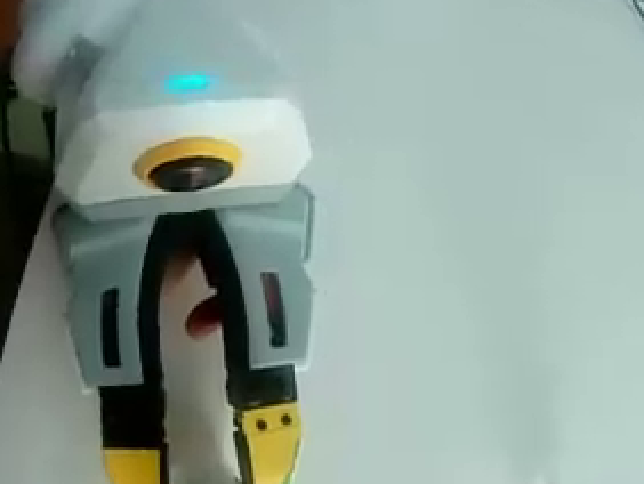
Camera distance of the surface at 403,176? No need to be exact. 0.28 m
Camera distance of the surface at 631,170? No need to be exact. 0.37 m
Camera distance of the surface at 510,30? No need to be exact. 0.36 m
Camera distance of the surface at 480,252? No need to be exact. 0.29 m
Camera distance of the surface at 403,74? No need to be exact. 0.31 m
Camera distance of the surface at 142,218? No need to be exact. 0.16 m
